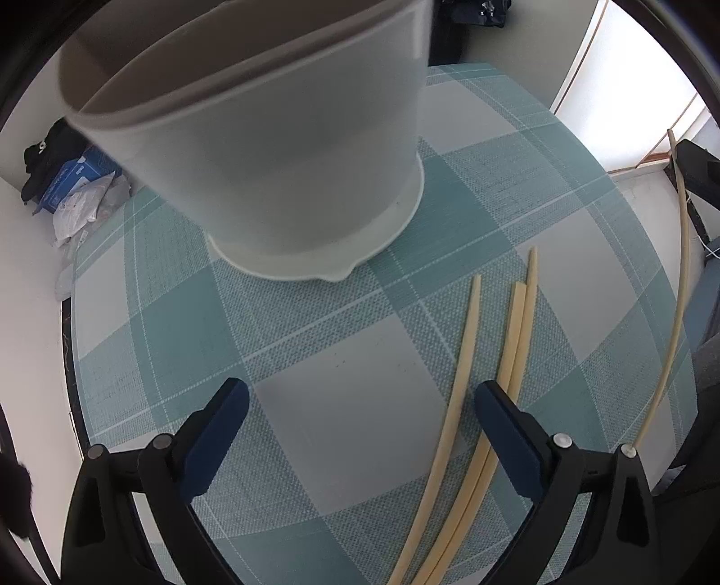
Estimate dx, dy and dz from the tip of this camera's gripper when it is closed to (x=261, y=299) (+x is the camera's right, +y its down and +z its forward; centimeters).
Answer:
(-5.0, -3.9, 0.6)

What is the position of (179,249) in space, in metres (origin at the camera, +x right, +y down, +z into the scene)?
(-0.115, -0.037, 0.148)

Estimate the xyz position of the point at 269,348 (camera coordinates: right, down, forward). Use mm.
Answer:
(-44, 20, 129)

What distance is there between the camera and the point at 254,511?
0.350ft

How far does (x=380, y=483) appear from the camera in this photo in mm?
110

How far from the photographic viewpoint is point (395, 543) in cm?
9.9

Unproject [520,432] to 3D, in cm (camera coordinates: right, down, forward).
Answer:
(5.3, 4.1, 7.3)

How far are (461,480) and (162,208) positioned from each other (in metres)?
0.257

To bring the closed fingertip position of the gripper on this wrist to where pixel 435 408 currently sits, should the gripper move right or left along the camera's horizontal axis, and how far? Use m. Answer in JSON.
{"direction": "right", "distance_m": 0.035}

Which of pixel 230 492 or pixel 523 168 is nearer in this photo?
pixel 230 492

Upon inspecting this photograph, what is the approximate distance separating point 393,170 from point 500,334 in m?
0.091

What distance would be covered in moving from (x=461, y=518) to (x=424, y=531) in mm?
19

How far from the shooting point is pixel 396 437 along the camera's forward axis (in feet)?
0.379

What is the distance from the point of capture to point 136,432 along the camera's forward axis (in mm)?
118

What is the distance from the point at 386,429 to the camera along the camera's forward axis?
0.383 feet

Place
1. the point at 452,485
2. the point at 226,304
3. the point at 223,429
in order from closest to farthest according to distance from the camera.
the point at 223,429
the point at 452,485
the point at 226,304

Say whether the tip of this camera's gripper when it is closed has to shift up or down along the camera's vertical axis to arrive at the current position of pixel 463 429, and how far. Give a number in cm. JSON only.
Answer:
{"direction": "down", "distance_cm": 2.2}

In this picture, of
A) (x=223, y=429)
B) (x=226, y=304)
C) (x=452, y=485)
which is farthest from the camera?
(x=226, y=304)

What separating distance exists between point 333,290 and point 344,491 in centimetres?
9.8

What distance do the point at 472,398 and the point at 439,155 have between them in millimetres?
144

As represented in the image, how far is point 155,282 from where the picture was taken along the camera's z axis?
143mm

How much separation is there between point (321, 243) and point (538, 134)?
199 mm

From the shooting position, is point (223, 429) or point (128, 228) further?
point (128, 228)

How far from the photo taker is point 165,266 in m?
0.145

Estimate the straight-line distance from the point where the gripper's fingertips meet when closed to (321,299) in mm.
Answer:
43

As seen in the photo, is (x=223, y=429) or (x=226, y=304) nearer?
(x=223, y=429)

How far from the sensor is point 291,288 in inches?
5.38
